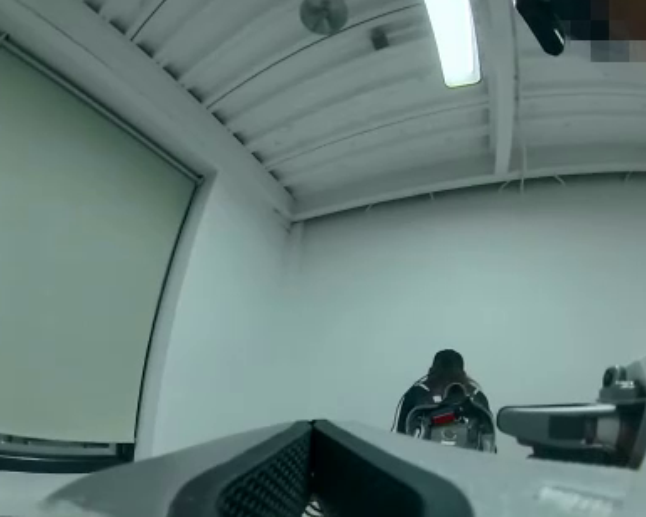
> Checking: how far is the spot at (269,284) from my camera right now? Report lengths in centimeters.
The camera is 215.8 centimeters from the spot at (269,284).
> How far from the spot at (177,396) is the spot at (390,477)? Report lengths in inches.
63.2 inches
